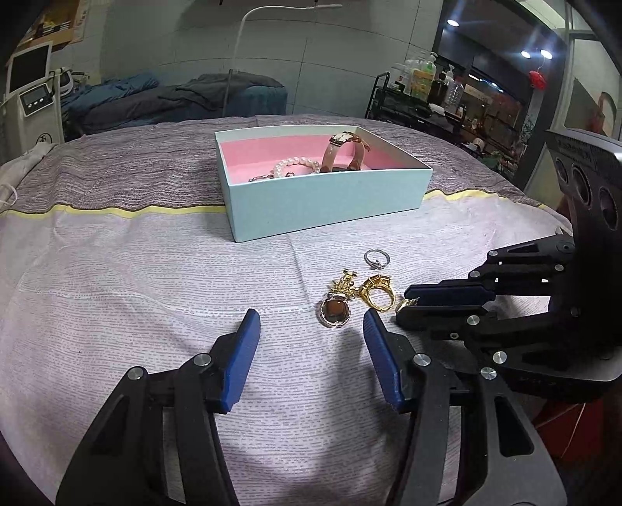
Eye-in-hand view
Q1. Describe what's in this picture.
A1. Black gripper jaws with blue tips are near a small pile of jewellery on a cloth-covered surface, with an open pale blue box holding a watch and a beaded bracelet behind it.

Q2. What's the range from the camera to the bed at 175,96 in mm? A rough figure will do. Tell me briefly.
A2. 722 millimeters from the camera.

Q3. At what distance from the camera does the pale blue box at 325,198 appear in mm? A rough figure will do. Tell me briefly.
A3. Roughly 182 millimeters from the viewpoint.

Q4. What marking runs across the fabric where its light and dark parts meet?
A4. A yellow stripe runs along the border between them.

Q5. How far is the gold brooch at 343,284 from me, looking through this camera in mm? A rough figure will do. Answer in a sentence.
A5. The camera is 151 millimeters from the gold brooch at 343,284.

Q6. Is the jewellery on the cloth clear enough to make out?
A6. Yes, the pieces are reasonably sharp and well lit.

